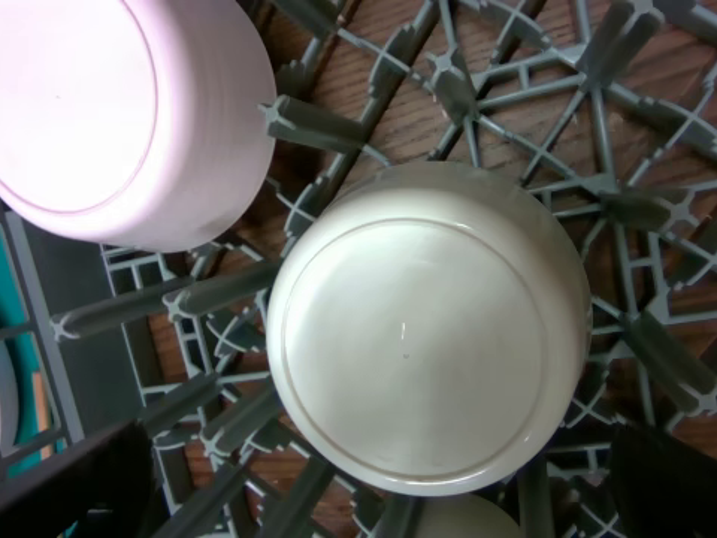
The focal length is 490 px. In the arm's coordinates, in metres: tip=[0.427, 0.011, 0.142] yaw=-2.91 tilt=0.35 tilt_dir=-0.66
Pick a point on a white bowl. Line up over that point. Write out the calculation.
White bowl: pixel (430, 322)
Spot straight below the gripper: (419, 359)
Gap right in the image: about 0.003 m
Gap up in the image: about 0.012 m
Image right, in the arm's axes = (cos(yaw), sin(yaw)) = (cos(-2.91), sin(-2.91)) = (-0.973, -0.230)
Image up, in the arm's axes = (-sin(yaw), cos(yaw)) = (0.230, -0.973)
Move = gap right * image right + gap up * image up = 0.003 * (-0.973, -0.230) + 0.012 * (0.230, -0.973) = (0.000, -0.012) m
Goal = tip + move = (0.427, 0.011) + (0.000, -0.012) = (0.427, -0.001) m
Distance to move = sqrt(0.000^2 + (-0.012)^2) = 0.012 m
Lined up before the move (within 0.02 m)? 0.012 < 0.02, so yes
